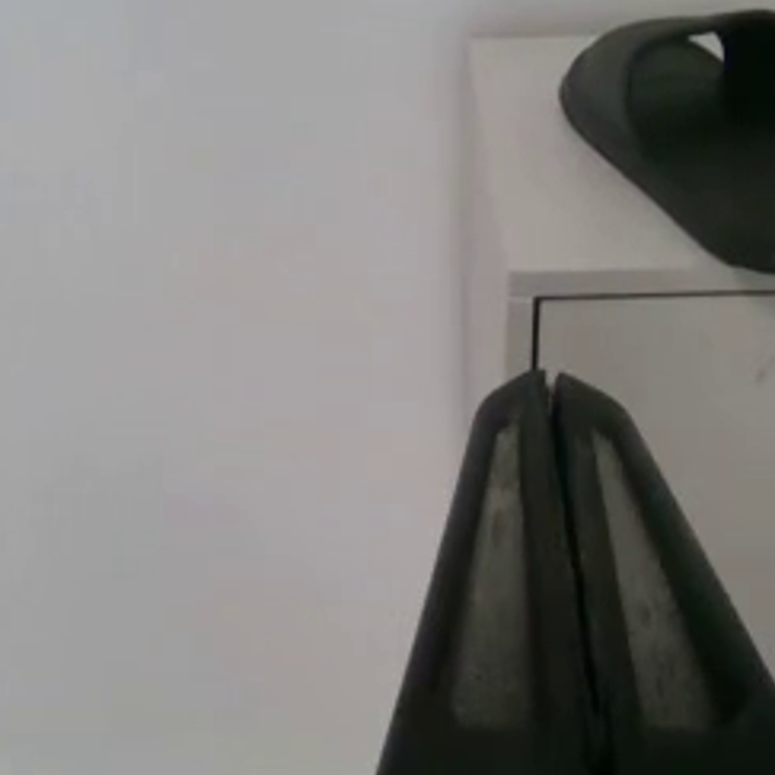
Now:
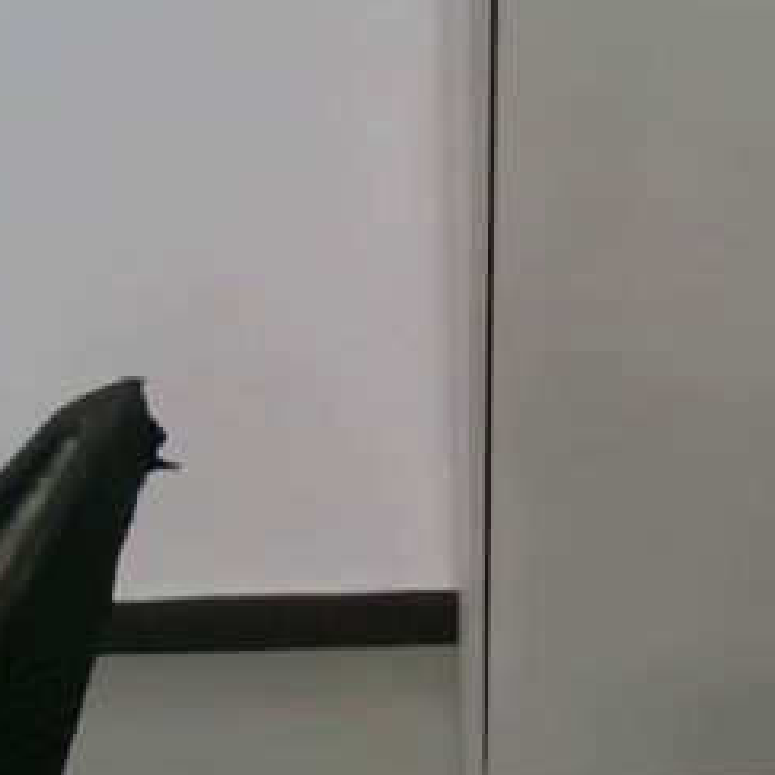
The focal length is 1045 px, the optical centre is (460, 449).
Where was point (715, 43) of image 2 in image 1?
[769, 479]
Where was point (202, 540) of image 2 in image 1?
[207, 746]
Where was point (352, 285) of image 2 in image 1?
[363, 521]
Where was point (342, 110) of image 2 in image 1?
[353, 363]
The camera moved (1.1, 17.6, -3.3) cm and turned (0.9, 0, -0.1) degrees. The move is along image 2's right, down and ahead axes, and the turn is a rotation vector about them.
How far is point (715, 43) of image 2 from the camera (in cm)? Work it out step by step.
Same point in image 1: (769, 479)
Lens distortion: small
With the camera's turn undone = (769, 479) rotated by (-0.9, 0, 0.1) degrees = (769, 496)
Disparity in y = 496 - 43 = 453 px
Pixels from centre = 496 - 449 = 47 px
Depth = (focal length × move down - pixels from centre × move ahead) / disparity = (1045 × 17.6 - 47 × (-3.3)) / 453 = (18392 - (-155.1)) / 453 = 18547.1 / 453 = 40.9 cm
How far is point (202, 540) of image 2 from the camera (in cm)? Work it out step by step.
Same point in image 1: (207, 746)
Lens distortion: small
With the camera's turn undone = (207, 746) rotated by (-0.9, 0, 0.1) degrees = (205, 763)
Disparity in y = 763 - 540 = 223 px
Pixels from centre = 763 - 449 = 314 px
Depth = (focal length × move down - pixels from centre × move ahead) / disparity = (1045 × 17.6 - 314 × (-3.3)) / 223 = (18392 - (-1036.2)) / 223 = 19428.2 / 223 = 87.1 cm
